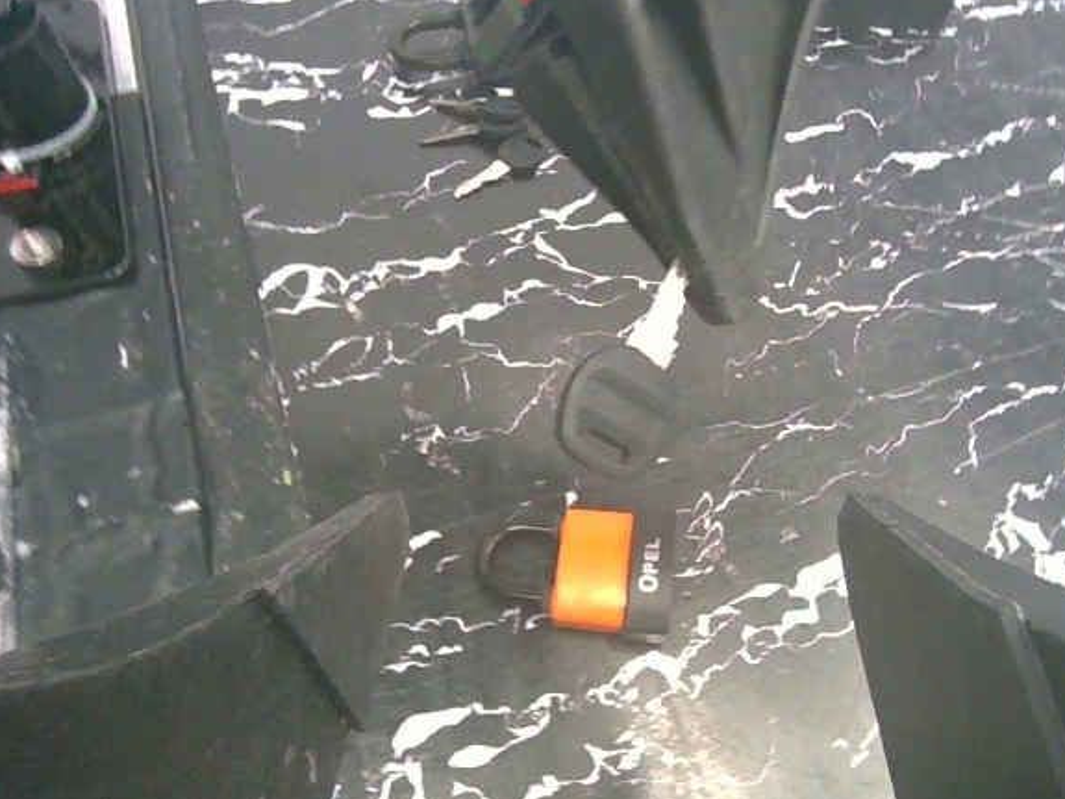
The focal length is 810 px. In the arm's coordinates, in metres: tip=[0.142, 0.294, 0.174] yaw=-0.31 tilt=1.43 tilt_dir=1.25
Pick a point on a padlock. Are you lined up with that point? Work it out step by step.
Padlock: at (606, 596)
Where the gripper would land if lowered straight down: (564, 691)
Error right in the picture ≈ 0.014 m
Error up in the picture ≈ 0.026 m
Picture right, in the arm's axes = (cos(yaw), sin(yaw)) = (cos(-0.31), sin(-0.31)) = (0.952, -0.305)
Picture up, in the arm's axes = (-sin(yaw), cos(yaw)) = (0.305, 0.952)
Move = error right × picture right + error up × picture up = 0.014 × (0.952, -0.305) + 0.026 × (0.305, 0.952) = (0.021, 0.020) m
New position = tip + move = (0.142, 0.294) + (0.021, 0.020) = (0.163, 0.314) m
Length of the move = √(0.021² + 0.020²) = 0.029 m
Lined up (within 0.02 m)? 0.029 ≥ 0.02, so no
